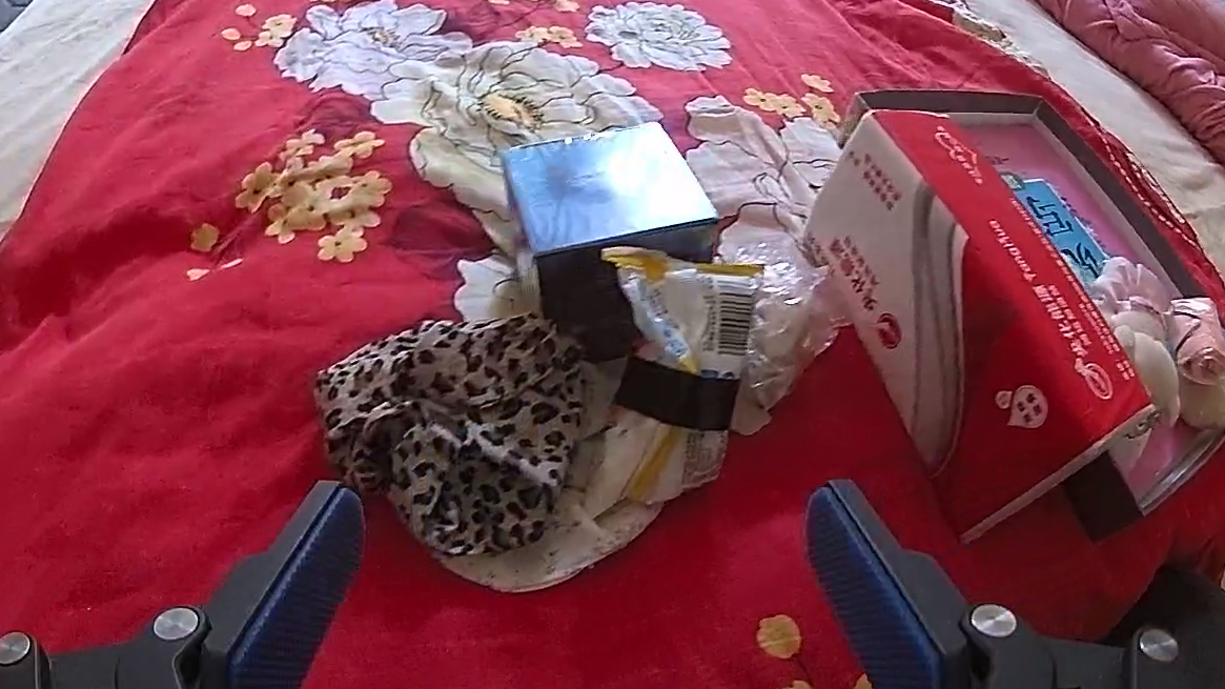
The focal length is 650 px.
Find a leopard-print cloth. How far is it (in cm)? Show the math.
Location: (458, 420)
Endpoints: (447, 322), (464, 555)
Span in the image = sqrt((464 - 447)^2 + (555 - 322)^2) = 234 px
Real span: about 8.6 cm
Distance from the camera = focal length * real span / span in the image = 650 * 8.6 / 234 = 23.9 cm
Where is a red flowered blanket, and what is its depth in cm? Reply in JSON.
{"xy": [278, 187], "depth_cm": 31.9}
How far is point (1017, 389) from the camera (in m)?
0.201
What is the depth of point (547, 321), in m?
0.243
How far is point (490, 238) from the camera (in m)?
0.326
